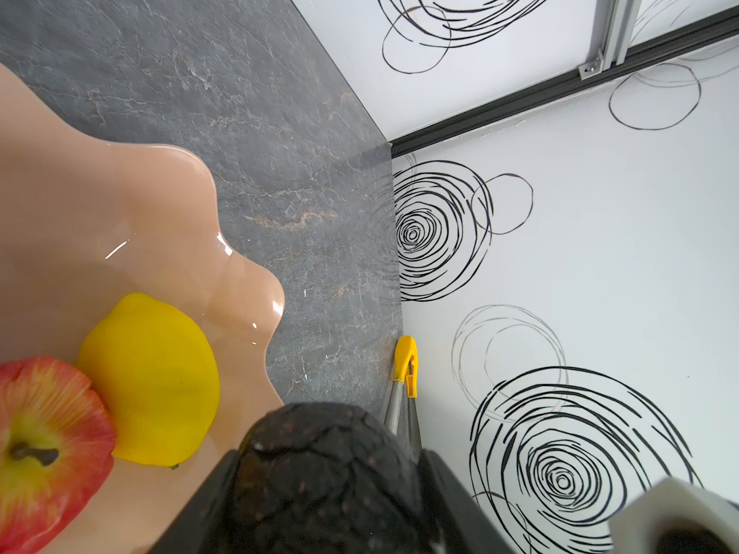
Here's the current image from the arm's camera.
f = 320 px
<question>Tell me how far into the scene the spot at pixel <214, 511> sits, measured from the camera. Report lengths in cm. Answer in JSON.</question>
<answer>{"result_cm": 6.5}</answer>
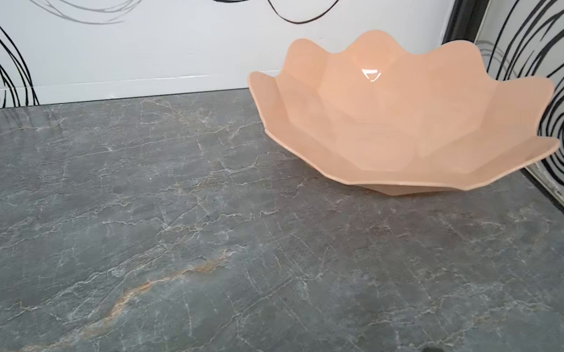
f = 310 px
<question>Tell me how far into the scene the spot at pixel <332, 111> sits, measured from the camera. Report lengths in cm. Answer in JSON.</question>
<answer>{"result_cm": 35.1}</answer>
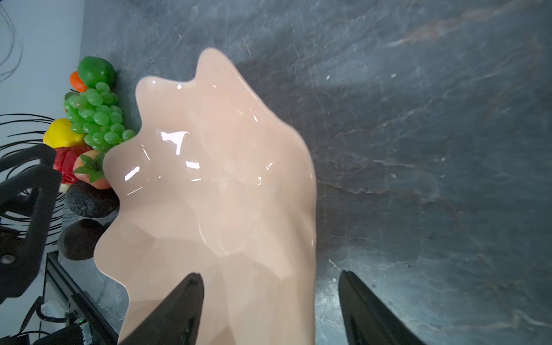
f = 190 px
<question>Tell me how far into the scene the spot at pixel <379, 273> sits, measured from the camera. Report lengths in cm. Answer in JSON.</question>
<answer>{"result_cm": 13.4}</answer>
